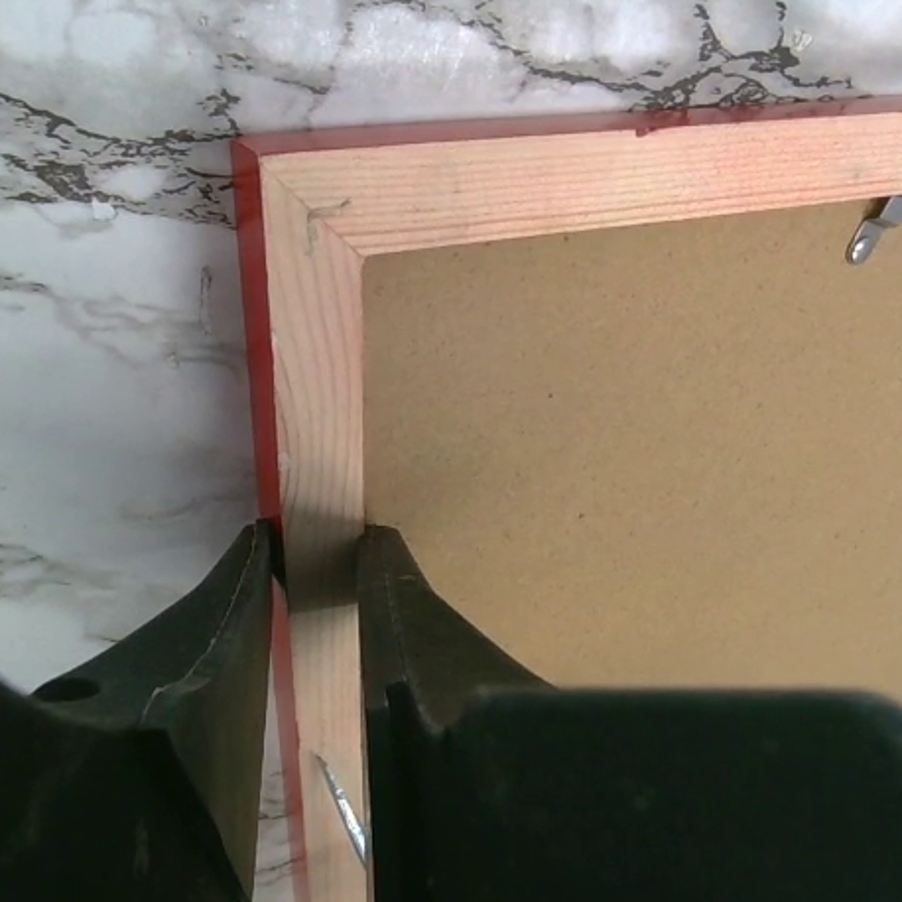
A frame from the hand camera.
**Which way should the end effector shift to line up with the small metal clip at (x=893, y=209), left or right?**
Right.

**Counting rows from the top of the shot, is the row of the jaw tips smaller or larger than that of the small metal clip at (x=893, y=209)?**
Larger.

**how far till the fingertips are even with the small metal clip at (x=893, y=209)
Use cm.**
6.0 cm.

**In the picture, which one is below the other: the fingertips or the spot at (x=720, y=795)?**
The spot at (x=720, y=795).

